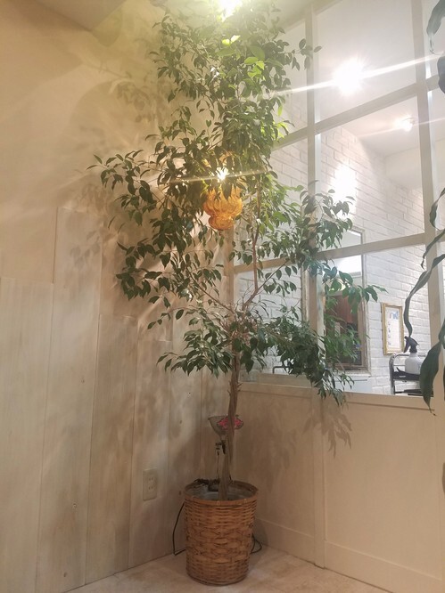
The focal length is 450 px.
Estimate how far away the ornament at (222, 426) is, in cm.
189.0
